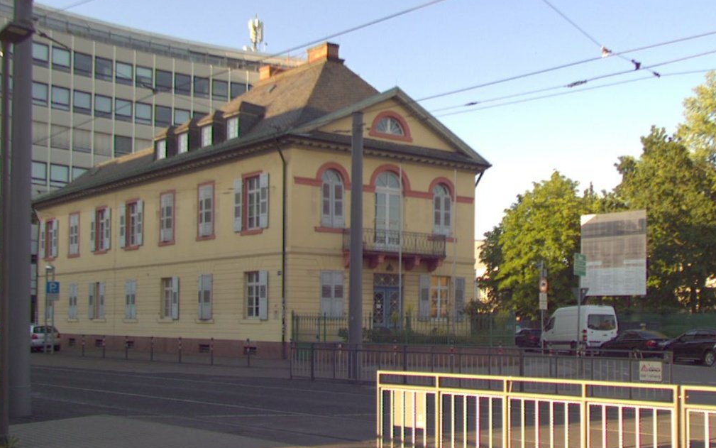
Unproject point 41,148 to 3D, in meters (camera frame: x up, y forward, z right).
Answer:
(6.00, 60.66, -26.28)

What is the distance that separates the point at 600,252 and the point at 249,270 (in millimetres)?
31729

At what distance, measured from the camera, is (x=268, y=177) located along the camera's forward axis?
30236 millimetres

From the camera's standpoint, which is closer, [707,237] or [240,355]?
[240,355]

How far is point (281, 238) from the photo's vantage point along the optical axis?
29.4 metres

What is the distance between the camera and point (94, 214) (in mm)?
41409

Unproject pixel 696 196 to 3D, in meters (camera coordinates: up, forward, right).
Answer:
(2.05, 54.31, 26.07)

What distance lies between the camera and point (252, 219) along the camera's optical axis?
31.3 meters

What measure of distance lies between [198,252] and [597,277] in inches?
1258

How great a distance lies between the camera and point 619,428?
958 centimetres

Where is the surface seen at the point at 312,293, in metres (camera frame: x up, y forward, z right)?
(-2.79, 29.17, -1.89)

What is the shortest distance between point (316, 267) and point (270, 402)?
16368 mm

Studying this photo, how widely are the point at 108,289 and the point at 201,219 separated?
9.80 m

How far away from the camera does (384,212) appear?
31.5 meters

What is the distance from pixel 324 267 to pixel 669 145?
38.3m

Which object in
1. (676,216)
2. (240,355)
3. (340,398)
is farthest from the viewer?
(676,216)

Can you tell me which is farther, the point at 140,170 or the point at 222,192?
the point at 140,170

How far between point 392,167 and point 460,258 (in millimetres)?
5233

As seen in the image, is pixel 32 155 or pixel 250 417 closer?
pixel 250 417

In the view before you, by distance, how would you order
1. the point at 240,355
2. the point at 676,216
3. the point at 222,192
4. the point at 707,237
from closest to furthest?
the point at 240,355 < the point at 222,192 < the point at 707,237 < the point at 676,216

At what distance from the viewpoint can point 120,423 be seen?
1034 cm

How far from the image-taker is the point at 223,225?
32.3 m

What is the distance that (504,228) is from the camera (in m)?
77.8
